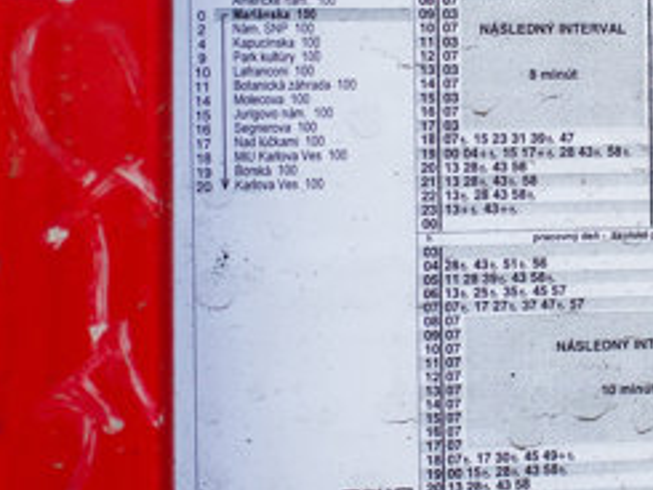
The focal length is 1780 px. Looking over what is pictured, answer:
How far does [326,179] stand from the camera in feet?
5.83

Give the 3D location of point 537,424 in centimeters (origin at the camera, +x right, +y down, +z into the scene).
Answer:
(21, 18, 184)

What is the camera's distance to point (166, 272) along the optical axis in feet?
5.47

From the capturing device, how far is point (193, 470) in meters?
1.77

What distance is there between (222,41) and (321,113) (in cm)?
12

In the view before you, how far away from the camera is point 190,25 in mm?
1737

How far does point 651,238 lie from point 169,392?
0.53 metres

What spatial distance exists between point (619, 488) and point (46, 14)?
2.49ft

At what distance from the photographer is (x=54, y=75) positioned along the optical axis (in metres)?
1.62

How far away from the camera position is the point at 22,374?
162 centimetres

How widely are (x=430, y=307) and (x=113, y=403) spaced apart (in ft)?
1.15

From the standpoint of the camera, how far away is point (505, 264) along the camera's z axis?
1.82 meters

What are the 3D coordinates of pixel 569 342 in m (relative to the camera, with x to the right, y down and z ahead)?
(0.25, 0.10, 1.84)

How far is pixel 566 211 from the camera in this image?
182 cm

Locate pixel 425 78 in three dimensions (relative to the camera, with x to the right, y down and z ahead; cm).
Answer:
(10, -17, 179)

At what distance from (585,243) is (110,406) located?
1.70 ft

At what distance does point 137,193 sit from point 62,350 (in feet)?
0.53

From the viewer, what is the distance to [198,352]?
176 centimetres
